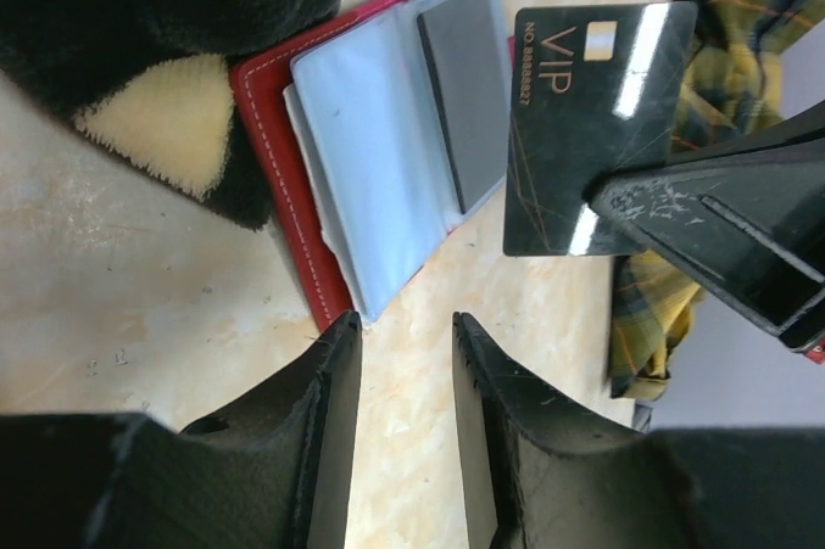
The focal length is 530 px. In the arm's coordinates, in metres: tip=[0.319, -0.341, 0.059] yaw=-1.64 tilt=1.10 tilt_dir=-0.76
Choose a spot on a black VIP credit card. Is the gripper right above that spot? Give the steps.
Black VIP credit card: at (600, 61)
Spot straight below the gripper: (296, 303)
Gap right in the image ~ 0.056 m
Gap up in the image ~ 0.079 m
Image right, in the arm's axes = (cos(yaw), sin(yaw)) = (cos(-1.64), sin(-1.64)) = (-0.069, -0.998)
Image up, in the arm's axes = (-sin(yaw), cos(yaw)) = (0.998, -0.069)
Move = gap right * image right + gap up * image up = 0.056 * (-0.069, -0.998) + 0.079 * (0.998, -0.069) = (0.075, -0.061) m
Target = tip + move = (0.319, -0.341) + (0.075, -0.061) = (0.394, -0.402) m
Distance to move = sqrt(0.075**2 + (-0.061)**2) = 0.097 m
Lined up (within 0.02 m)? 0.097 >= 0.02, so no
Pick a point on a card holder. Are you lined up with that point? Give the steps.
Card holder: at (363, 83)
Spot straight below the gripper: (296, 303)
Gap right in the image ~ 0.017 m
Gap up in the image ~ 0.073 m
Image right, in the arm's axes = (cos(yaw), sin(yaw)) = (cos(-1.64), sin(-1.64)) = (-0.069, -0.998)
Image up, in the arm's axes = (-sin(yaw), cos(yaw)) = (0.998, -0.069)
Move = gap right * image right + gap up * image up = 0.017 * (-0.069, -0.998) + 0.073 * (0.998, -0.069) = (0.072, -0.022) m
Target = tip + move = (0.319, -0.341) + (0.072, -0.022) = (0.391, -0.363) m
Distance to move = sqrt(0.072**2 + (-0.022)**2) = 0.075 m
Lined up (within 0.02 m)? 0.075 >= 0.02, so no
